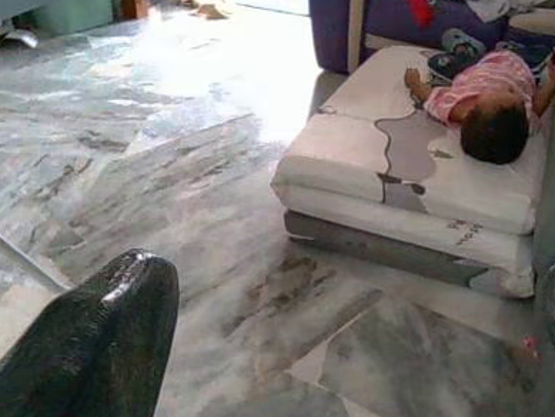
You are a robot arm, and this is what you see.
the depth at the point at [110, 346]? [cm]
7.1
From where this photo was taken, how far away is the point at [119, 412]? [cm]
7.3
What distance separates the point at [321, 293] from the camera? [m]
1.250
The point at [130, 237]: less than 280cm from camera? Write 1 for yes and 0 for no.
1
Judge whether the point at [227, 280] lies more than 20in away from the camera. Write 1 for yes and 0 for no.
1
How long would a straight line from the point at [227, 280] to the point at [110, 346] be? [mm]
1227
